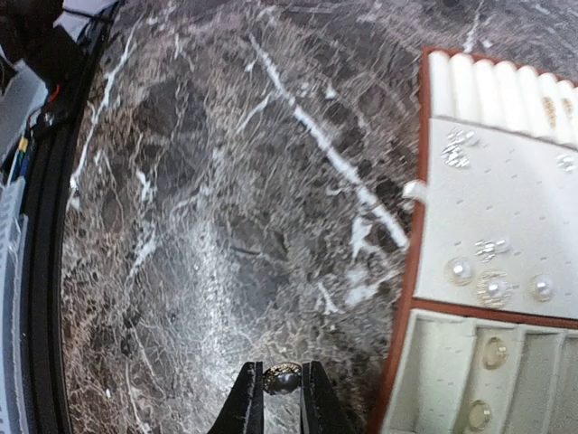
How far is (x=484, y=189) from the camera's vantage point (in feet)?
0.38

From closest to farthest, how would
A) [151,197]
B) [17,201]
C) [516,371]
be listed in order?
[516,371] → [151,197] → [17,201]

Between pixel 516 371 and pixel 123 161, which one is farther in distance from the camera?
pixel 123 161

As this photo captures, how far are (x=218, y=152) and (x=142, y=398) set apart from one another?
0.15m

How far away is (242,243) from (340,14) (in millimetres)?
209

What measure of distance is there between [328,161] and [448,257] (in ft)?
0.28

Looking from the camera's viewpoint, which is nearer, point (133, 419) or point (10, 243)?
point (133, 419)

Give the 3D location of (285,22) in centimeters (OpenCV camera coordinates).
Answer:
(0.5, -16.9, 23.2)

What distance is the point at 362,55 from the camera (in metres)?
0.20

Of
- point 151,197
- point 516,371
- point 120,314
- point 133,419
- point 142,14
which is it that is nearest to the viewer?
point 516,371

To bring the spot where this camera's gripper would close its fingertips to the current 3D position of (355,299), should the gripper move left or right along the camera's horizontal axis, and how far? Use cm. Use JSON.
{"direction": "right", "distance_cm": 3.4}

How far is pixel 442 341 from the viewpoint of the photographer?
10.5cm

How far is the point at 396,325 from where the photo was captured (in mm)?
110

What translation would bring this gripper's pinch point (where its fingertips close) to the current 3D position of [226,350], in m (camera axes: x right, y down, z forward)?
(-0.027, 0.013, 0.047)

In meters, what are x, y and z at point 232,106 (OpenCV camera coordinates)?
(-0.033, -0.077, 0.202)

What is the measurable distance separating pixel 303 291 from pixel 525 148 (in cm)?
13.2

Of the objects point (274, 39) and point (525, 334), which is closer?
point (525, 334)

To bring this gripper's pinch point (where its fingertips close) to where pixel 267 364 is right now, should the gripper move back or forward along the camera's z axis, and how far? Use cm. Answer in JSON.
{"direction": "forward", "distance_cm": 4.0}

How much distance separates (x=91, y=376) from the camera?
0.490 feet

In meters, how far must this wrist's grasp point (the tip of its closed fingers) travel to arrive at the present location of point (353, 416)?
0.05

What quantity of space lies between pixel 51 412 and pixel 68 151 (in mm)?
221

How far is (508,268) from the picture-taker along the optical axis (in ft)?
0.33

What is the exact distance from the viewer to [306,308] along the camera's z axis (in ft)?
0.46

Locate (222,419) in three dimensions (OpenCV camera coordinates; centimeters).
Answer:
(-1.4, 4.8, 6.2)

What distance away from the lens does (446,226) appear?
0.11 m

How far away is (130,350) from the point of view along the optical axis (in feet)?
0.49

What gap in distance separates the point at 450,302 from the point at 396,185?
6.9 cm
